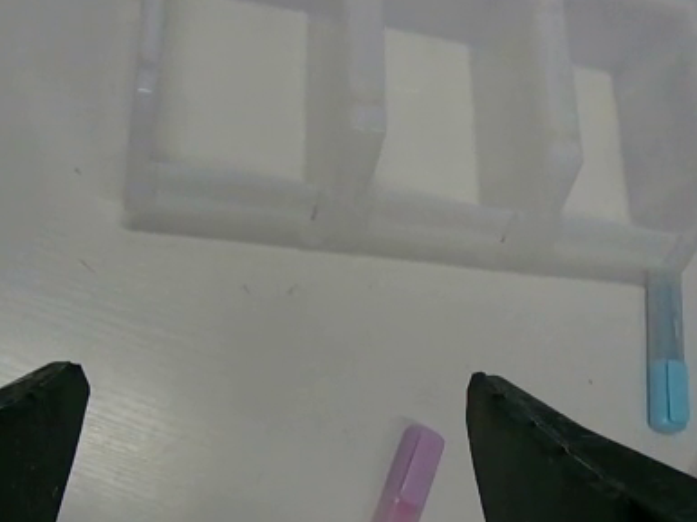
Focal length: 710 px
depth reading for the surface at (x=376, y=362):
42.2 centimeters
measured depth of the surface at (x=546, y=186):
42.2 centimeters
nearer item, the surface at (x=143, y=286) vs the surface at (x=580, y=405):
the surface at (x=143, y=286)
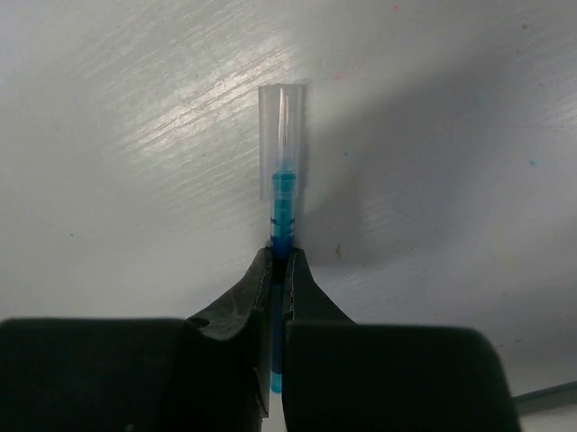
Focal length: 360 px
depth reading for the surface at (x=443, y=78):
11.9 centimeters
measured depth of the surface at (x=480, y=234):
13.9 centimeters
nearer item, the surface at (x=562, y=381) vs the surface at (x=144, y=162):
the surface at (x=144, y=162)
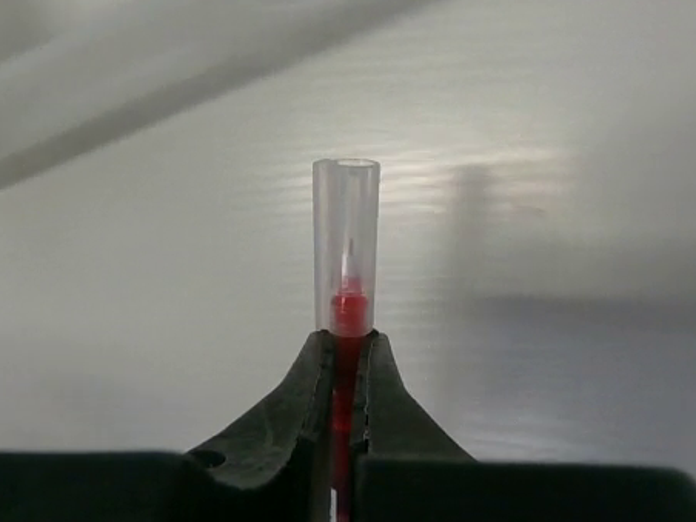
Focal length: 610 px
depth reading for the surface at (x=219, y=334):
24.7 centimeters
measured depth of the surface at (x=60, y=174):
27.2 centimeters
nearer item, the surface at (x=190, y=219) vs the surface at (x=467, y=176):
the surface at (x=467, y=176)
